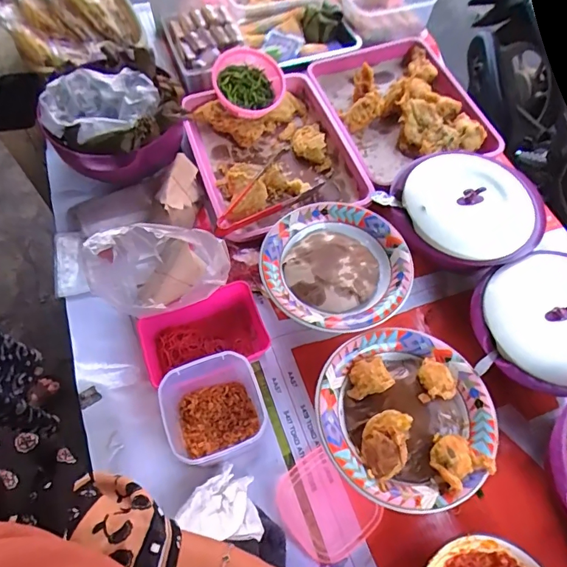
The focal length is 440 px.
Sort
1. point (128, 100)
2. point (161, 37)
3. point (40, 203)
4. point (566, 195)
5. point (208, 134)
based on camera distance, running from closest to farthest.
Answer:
point (128, 100)
point (208, 134)
point (161, 37)
point (566, 195)
point (40, 203)

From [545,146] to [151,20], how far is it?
44.51 inches

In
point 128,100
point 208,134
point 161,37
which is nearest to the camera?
point 128,100

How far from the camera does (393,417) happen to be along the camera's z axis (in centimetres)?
52.8

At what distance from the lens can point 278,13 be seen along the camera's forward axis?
0.95 m

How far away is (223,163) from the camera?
0.84 meters

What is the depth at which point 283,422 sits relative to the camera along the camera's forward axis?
60.9 centimetres

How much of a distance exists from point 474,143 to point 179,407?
0.69 m

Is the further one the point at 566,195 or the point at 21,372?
the point at 566,195

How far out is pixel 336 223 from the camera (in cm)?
69.1

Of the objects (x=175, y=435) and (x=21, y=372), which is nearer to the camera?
(x=175, y=435)

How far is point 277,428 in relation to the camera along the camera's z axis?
60.3cm

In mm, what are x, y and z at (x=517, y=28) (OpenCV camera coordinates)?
(704, -768, 1330)

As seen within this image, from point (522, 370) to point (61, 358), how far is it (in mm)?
1299

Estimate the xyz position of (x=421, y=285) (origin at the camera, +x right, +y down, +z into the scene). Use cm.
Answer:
(22.3, 0.3, 71.1)

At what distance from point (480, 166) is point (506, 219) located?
9.8 centimetres

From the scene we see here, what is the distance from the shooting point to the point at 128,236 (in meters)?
0.55

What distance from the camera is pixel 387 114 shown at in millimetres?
861

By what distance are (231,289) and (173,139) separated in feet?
0.91

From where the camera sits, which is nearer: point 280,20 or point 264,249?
point 264,249

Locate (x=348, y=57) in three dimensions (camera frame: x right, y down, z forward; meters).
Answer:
(0.134, -0.468, 0.914)

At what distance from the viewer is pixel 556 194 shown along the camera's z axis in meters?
1.27

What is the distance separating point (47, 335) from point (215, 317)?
1051mm
